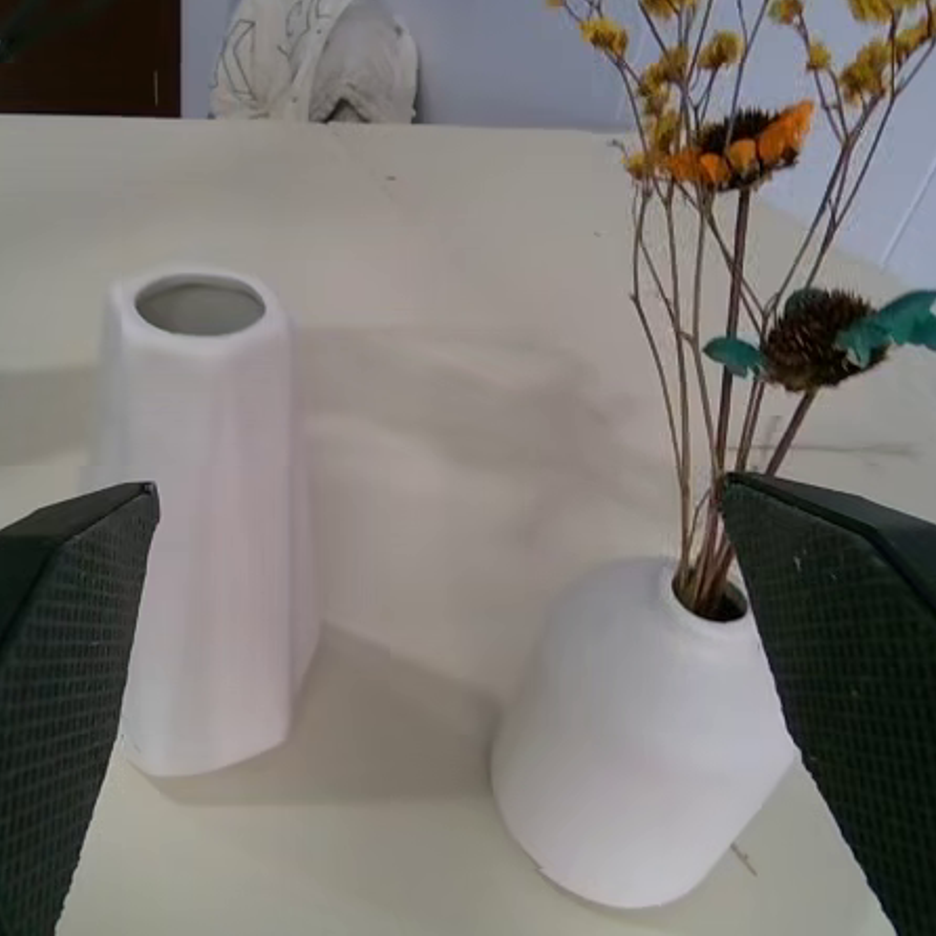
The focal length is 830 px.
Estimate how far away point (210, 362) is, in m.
0.176
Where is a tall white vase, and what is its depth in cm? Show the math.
Position in the image: (645, 746)
Edges: (531, 667), (750, 815)
Span in pixels = sqrt((750 - 531)^2 + (815 - 667)^2) = 264 px
True span ≈ 6.7 cm
Depth = focal length * true span / span in pixels = 830 * 6.7 / 264 = 21.1 cm
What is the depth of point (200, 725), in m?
0.232
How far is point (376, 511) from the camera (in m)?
0.364
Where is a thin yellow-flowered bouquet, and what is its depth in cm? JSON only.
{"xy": [802, 338], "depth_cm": 18.1}
